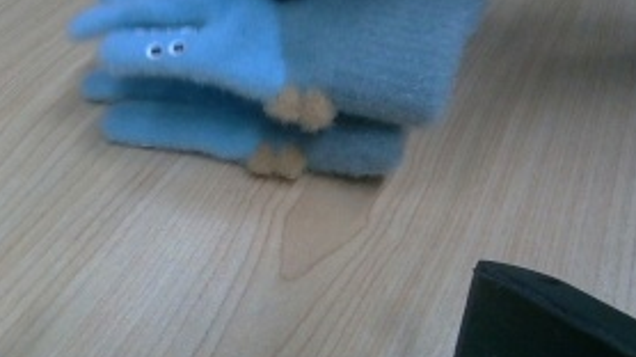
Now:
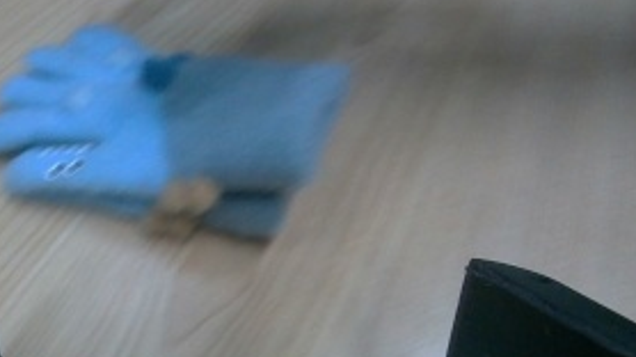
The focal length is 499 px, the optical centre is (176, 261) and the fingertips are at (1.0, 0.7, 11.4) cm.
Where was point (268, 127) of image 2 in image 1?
[399, 41]
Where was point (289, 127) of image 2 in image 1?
[422, 46]
